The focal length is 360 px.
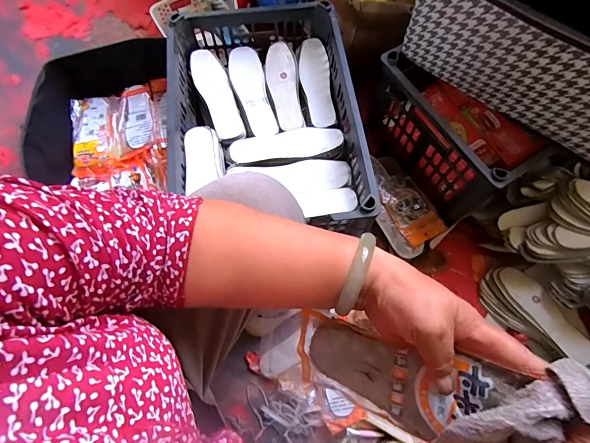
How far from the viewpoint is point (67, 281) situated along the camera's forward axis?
223 millimetres

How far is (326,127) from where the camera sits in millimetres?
737

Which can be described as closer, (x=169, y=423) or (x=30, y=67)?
(x=169, y=423)

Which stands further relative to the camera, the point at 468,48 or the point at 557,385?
the point at 468,48

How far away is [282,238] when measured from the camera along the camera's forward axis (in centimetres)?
30.0

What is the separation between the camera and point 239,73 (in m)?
0.77

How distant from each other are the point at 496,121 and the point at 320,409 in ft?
2.54

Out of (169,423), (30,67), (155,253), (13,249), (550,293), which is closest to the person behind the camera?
(13,249)

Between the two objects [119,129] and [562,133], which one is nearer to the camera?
[562,133]

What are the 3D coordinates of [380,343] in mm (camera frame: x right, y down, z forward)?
(73, 104, 310)

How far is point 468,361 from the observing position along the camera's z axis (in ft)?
0.89

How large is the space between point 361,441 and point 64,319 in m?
0.67

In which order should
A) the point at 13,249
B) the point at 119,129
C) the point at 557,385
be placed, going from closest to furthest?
the point at 13,249, the point at 557,385, the point at 119,129

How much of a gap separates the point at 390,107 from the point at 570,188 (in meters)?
0.39

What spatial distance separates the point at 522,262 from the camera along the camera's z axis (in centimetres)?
81.0

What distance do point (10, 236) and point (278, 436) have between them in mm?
685

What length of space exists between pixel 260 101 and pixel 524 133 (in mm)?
633

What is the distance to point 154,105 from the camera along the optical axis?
94.1 centimetres

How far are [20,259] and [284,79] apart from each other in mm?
692

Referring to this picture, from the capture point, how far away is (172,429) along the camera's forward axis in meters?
0.26

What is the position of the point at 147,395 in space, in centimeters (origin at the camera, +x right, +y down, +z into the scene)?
(-10.0, 11.7, 25.1)

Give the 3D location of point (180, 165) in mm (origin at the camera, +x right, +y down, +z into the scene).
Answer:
(-205, -100, 643)

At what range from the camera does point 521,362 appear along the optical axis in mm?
248
